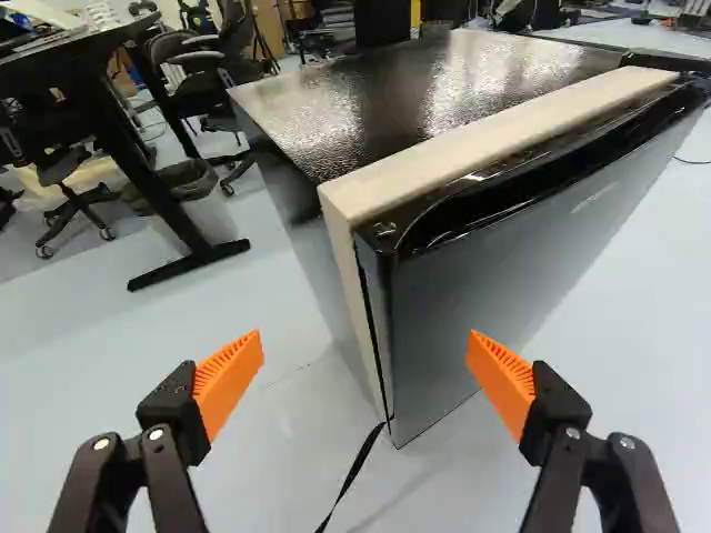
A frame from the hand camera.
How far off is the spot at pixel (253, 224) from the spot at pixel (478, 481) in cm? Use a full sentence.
The direct distance between the spot at pixel (478, 481) and the spot at pixel (253, 224) works out to 146.4 centimetres.
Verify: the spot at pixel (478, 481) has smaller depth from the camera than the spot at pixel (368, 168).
nope
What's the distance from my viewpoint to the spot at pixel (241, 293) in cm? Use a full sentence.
The estimated depth of the spot at pixel (241, 293) from the camera is 116.9 centimetres.
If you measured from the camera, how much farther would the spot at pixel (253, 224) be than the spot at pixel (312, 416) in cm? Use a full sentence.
In this image, the spot at pixel (253, 224) is behind the spot at pixel (312, 416) by roughly 64.7 centimetres.
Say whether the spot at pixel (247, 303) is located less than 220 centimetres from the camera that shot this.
yep
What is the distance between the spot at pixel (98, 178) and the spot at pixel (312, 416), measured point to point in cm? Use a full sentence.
Between the spot at pixel (98, 178) and the spot at pixel (312, 416), the distance is 246.9 centimetres.
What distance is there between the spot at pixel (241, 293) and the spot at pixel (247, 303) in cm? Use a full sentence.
Measured point to point, the spot at pixel (241, 293) and the spot at pixel (247, 303) are 7.0 centimetres apart.
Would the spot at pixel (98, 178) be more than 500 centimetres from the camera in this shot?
nope
